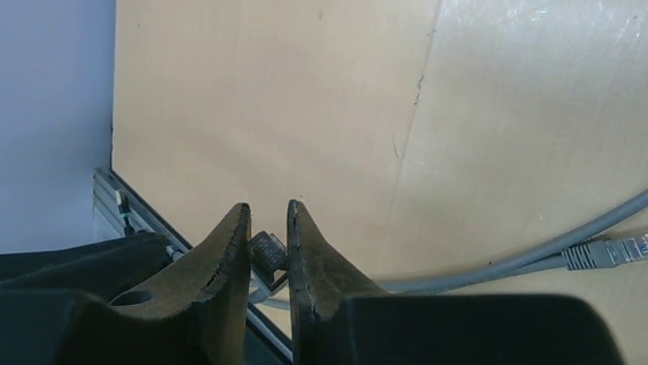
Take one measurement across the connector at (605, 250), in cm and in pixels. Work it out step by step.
Physical size ≈ 1.3 cm
Edge pixels: (604, 238), (607, 267)
Size in the image = √((607 - 604)² + (267 - 238)²) = 29 px
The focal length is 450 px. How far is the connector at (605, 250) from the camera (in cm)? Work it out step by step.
Distance from the camera = focal length · physical size / size in the image = 450 · 1.3 / 29 = 20.2 cm
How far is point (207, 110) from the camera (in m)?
0.481
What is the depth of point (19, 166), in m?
0.689
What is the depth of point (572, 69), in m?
0.219
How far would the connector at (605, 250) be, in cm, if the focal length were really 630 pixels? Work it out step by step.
Distance from the camera = focal length · physical size / size in the image = 630 · 1.3 / 29 = 28.2 cm
